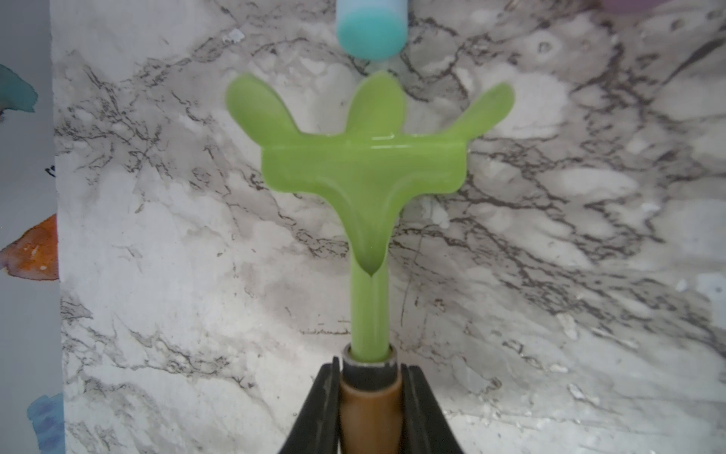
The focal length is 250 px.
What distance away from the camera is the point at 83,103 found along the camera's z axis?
0.539ft

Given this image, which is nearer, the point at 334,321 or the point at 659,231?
the point at 659,231

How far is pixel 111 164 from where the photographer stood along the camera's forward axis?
16.0 centimetres

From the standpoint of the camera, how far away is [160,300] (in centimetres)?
15.5

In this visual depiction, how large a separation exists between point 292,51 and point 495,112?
0.295 feet

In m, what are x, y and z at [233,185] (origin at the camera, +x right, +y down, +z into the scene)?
(-0.068, -0.022, 0.130)

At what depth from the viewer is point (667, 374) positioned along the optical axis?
0.265 ft

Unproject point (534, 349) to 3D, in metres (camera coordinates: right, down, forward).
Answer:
(0.061, 0.040, 0.093)

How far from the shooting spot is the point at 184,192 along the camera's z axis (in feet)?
0.465

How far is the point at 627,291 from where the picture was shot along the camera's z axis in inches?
3.25

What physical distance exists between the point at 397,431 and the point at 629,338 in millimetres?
81

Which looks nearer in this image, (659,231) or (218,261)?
(659,231)

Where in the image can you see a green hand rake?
[365, 165]

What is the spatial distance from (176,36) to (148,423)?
223mm

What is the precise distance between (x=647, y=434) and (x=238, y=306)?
0.562 ft

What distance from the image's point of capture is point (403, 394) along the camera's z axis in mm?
77

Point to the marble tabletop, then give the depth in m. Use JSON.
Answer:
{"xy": [157, 275], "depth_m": 0.154}

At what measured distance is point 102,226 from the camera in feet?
0.550

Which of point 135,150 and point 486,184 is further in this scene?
point 135,150
